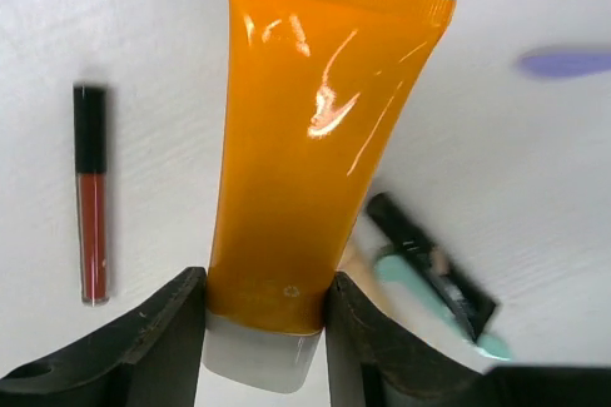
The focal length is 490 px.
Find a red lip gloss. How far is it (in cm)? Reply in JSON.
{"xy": [88, 97], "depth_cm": 20.4}
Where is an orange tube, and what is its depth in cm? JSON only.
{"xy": [332, 46], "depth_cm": 9.5}
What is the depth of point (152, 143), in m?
0.222
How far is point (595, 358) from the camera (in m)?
0.287
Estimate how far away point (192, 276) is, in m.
0.134
